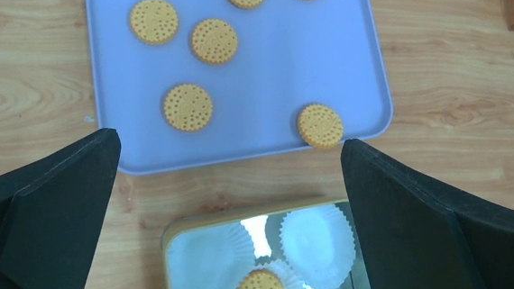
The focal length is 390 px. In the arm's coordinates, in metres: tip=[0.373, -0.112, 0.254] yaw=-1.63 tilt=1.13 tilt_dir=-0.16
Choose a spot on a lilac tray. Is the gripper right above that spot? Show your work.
Lilac tray: at (307, 60)
Spot straight below the gripper: (178, 172)
Gap right in the image: about 0.132 m
Gap up in the image: about 0.122 m
Image right, in the arm's axes = (cos(yaw), sin(yaw)) = (cos(-1.63), sin(-1.63)) = (-0.059, -0.998)
Image up, in the arm's axes = (-sin(yaw), cos(yaw)) = (0.998, -0.059)
Move = gap right * image right + gap up * image up = 0.132 * (-0.059, -0.998) + 0.122 * (0.998, -0.059) = (0.114, -0.139) m
New position = tip + move = (0.373, -0.112) + (0.114, -0.139) = (0.487, -0.251) m
Distance to move = sqrt(0.114^2 + (-0.139)^2) = 0.180 m
Lined up (within 0.02 m)? 0.180 >= 0.02, so no
